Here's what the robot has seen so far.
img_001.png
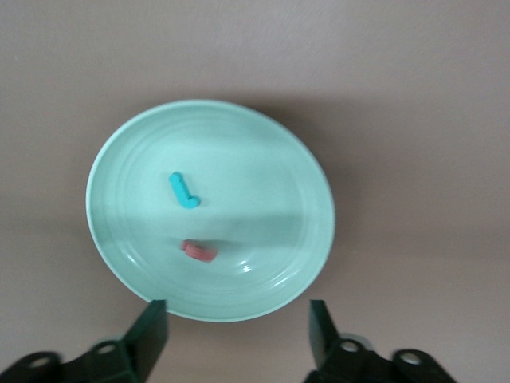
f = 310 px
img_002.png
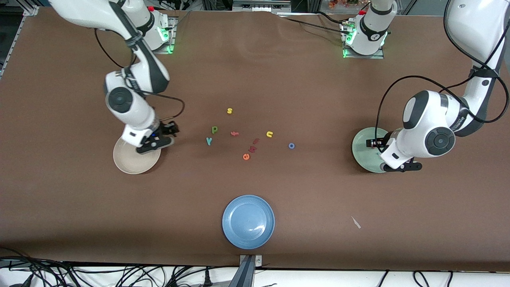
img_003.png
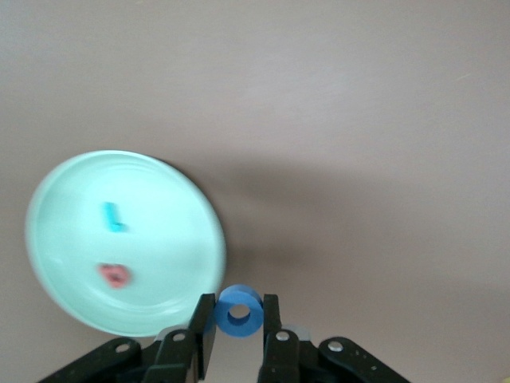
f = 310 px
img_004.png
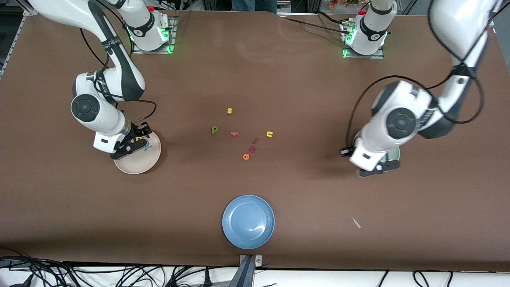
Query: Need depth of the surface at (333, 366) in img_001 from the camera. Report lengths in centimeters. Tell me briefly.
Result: About 9.7 cm.
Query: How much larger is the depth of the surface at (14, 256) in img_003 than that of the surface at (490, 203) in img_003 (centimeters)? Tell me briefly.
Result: Estimated 5.3 cm.
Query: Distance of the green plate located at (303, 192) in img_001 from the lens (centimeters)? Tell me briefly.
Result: 24.4 cm from the camera.
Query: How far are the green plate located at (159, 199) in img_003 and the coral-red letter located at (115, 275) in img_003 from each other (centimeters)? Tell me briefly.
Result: Approximately 10.2 cm.
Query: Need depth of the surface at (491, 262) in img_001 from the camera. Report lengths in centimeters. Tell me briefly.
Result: Around 27.6 cm.
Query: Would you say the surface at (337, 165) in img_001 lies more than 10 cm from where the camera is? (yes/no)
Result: yes
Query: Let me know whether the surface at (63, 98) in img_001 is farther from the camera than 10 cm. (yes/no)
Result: yes
